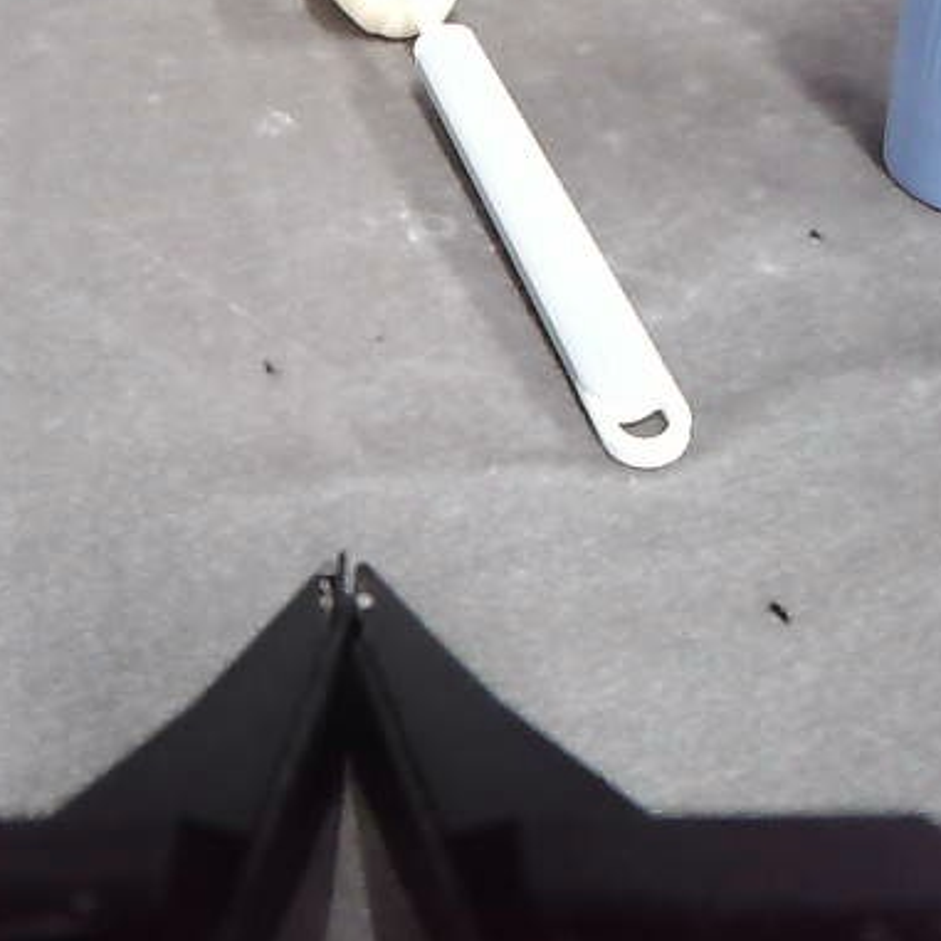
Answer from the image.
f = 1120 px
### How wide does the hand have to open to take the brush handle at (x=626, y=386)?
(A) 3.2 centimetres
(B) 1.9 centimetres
B

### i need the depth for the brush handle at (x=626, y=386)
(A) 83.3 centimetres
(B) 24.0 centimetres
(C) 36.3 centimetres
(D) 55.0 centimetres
B

